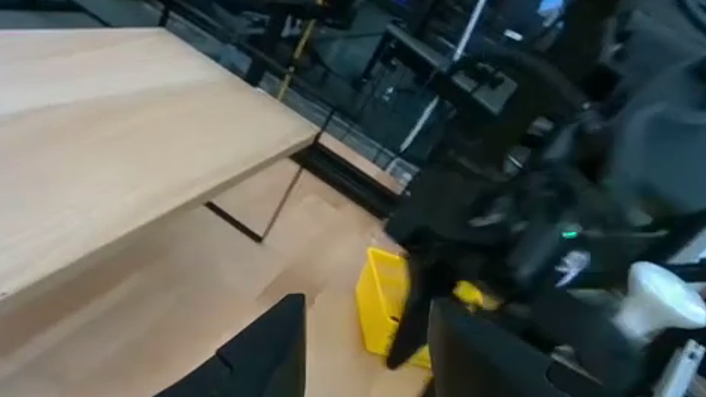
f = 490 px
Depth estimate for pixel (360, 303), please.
I'd say 54.3 cm.
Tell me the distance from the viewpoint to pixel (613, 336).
Around 24.5 cm.
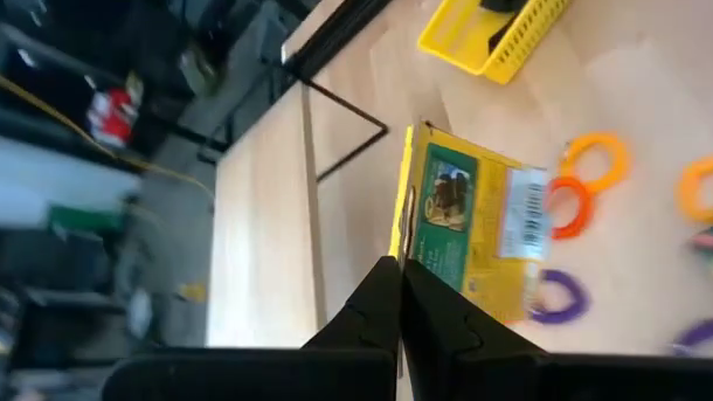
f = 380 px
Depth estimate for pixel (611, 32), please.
I'd say 34.1 cm.
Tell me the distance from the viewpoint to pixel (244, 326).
Around 36.2 cm.
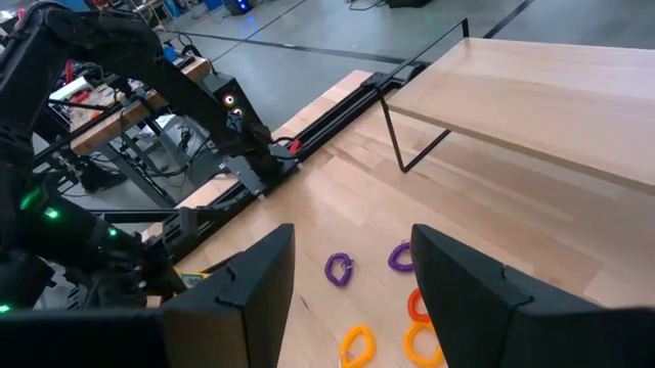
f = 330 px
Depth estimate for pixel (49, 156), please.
I'd say 161.4 cm.
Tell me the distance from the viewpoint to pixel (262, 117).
Around 299.5 cm.
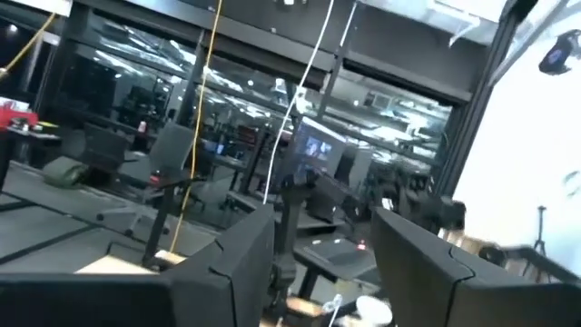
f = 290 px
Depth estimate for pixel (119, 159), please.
I'd say 199.5 cm.
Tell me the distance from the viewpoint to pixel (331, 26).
Around 289.0 cm.
